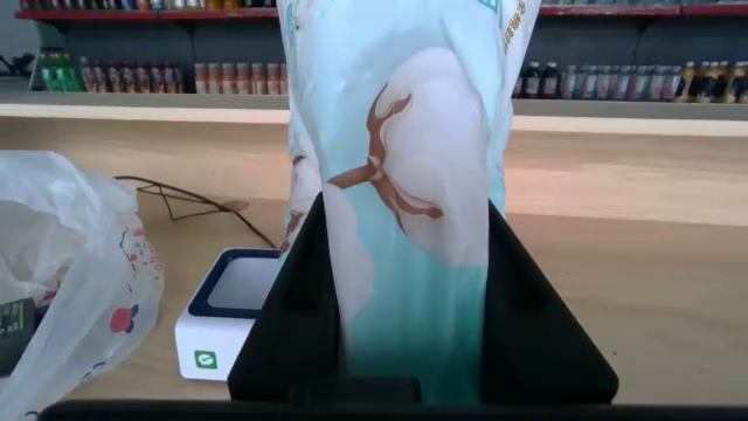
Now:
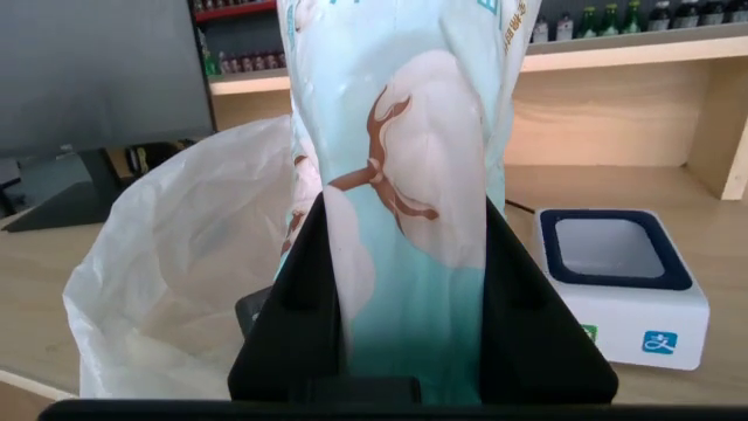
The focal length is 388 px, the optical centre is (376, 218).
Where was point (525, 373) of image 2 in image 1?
on the gripper
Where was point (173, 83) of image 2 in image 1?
out of view
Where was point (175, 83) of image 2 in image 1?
out of view
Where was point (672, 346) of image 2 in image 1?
hidden
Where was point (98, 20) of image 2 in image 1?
out of view
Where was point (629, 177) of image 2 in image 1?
hidden
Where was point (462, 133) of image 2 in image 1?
moved
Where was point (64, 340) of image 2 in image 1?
out of view
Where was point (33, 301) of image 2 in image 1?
out of view
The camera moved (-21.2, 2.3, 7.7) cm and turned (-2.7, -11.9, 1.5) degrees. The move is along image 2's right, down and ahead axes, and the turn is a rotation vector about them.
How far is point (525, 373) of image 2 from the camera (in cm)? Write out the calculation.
Same point in image 1: it moves with the camera, so can't triangulate
Depth by eye ≈ 6.7 cm
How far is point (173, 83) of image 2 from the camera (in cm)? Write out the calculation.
Same point in image 1: out of view, so can't triangulate
Depth by eye ≈ 60.3 cm
